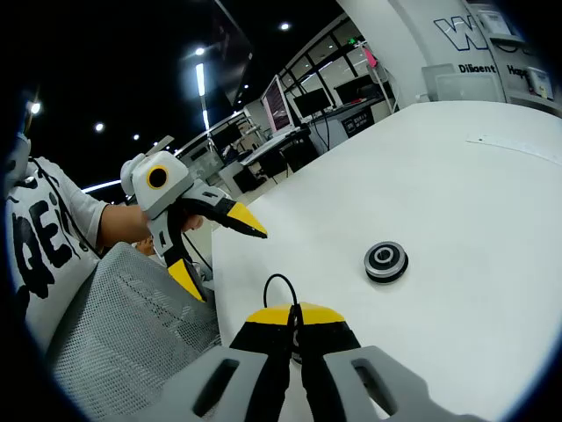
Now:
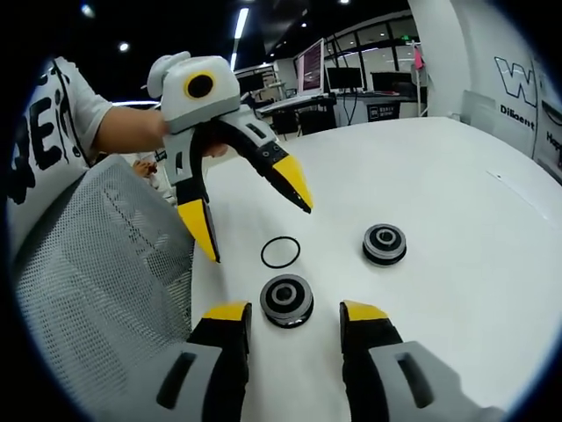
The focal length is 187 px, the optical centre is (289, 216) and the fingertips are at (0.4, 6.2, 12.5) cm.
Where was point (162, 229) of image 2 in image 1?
[184, 301]
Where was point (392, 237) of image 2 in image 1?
[390, 253]
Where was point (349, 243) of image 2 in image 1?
[350, 270]
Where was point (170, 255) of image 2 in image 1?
[199, 323]
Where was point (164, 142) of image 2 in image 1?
[149, 227]
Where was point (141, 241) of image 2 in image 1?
[166, 315]
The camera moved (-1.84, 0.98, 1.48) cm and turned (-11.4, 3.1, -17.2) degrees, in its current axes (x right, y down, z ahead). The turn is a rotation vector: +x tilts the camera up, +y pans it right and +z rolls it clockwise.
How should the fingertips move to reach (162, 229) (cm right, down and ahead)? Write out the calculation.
Match in image 1: (184, 301)
Lens distortion: too large to triangulate
Estimated depth ≈ 21.0 cm
Right of the camera ≈ -17.2 cm
Down from the camera ≈ 1.9 cm
From the fingertips = (right, down, depth) - fingertips = (-17.2, 1.9, 21.0) - (0.4, 6.2, 12.5) = (-17.6, -4.3, 8.5) cm
Between the fingers? no
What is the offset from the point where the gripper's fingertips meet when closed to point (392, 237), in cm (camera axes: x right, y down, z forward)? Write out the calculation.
Match in image 1: (390, 253)
Lens distortion: too large to triangulate
Estimated depth ≈ 15.2 cm
Right of the camera ≈ 9.5 cm
Down from the camera ≈ 2.0 cm
From the fingertips = (right, down, depth) - fingertips = (9.5, 2.0, 15.2) - (0.4, 6.2, 12.5) = (9.1, -4.2, 2.7) cm
Between the fingers? no
